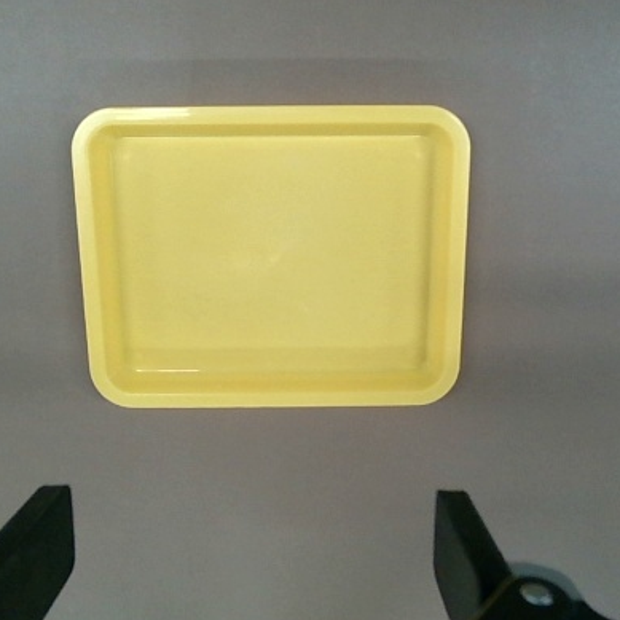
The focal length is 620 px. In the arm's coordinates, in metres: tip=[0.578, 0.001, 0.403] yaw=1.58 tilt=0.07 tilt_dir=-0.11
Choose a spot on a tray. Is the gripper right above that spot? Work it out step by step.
Tray: pixel (271, 252)
Where the gripper would land: (289, 264)
Offset right in the image ≈ -0.016 m
Offset up in the image ≈ 0.011 m
Image right, in the arm's axes = (cos(yaw), sin(yaw)) = (cos(1.58), sin(1.58)) = (-0.009, 1.000)
Image up, in the arm's axes = (-sin(yaw), cos(yaw)) = (-1.000, -0.009)
Move = offset right × image right + offset up × image up = -0.016 × (-0.009, 1.000) + 0.011 × (-1.000, -0.009) = (-0.011, -0.016) m
New position = tip + move = (0.578, 0.001) + (-0.011, -0.016) = (0.567, -0.015) m
Length of the move = √((-0.011)² + (-0.016)²) = 0.019 m
Lined up (within 0.02 m)? 0.019 < 0.02, so yes
